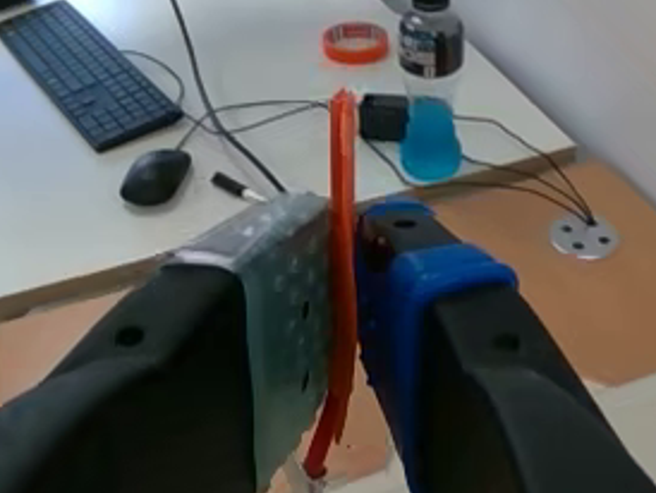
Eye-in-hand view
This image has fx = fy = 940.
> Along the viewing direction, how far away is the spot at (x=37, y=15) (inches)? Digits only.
54.6
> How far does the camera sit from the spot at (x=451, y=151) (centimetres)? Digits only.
104.9
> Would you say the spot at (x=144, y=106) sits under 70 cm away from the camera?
no
